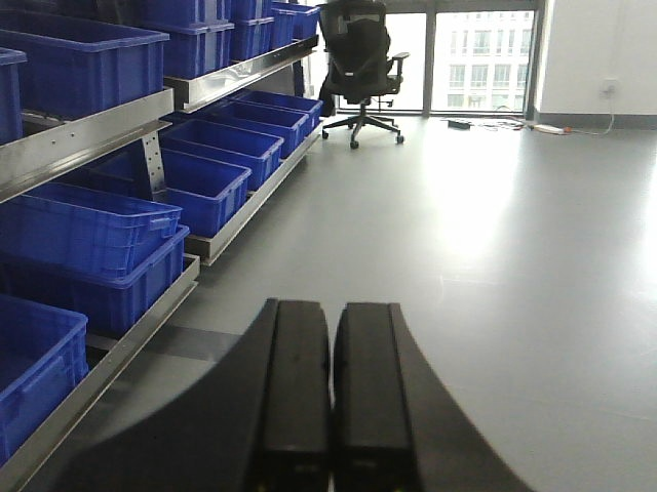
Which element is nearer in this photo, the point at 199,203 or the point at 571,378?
the point at 571,378

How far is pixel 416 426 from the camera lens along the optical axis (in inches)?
3.09

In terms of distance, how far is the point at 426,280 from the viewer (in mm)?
1884

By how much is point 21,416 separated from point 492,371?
1.164 meters

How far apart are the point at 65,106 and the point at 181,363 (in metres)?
0.787

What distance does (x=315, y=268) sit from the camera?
1.995 m

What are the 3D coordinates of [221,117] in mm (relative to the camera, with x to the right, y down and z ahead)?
(-483, -539, 2566)

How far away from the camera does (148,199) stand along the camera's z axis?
1.642 metres

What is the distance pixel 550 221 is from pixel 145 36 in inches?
72.76

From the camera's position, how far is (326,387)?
9.2cm

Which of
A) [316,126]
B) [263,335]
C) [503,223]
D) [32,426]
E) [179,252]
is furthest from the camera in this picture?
[316,126]

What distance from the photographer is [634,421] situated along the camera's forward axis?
1.267 meters

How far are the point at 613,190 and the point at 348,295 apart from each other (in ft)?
5.397

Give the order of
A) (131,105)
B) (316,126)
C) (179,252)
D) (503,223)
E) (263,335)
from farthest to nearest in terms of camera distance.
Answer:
(316,126) → (503,223) → (179,252) → (131,105) → (263,335)

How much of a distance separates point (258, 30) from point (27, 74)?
3.369 feet

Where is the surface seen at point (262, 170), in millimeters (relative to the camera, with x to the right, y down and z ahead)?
(-227, -222, 2110)

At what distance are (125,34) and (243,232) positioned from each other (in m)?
1.130

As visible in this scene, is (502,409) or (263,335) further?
(502,409)

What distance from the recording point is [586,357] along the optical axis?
4.864 ft

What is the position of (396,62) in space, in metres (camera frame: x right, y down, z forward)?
(0.532, -1.079, 3.384)

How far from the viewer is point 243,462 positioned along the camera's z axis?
0.067 m

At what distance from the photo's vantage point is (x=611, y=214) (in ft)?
7.652
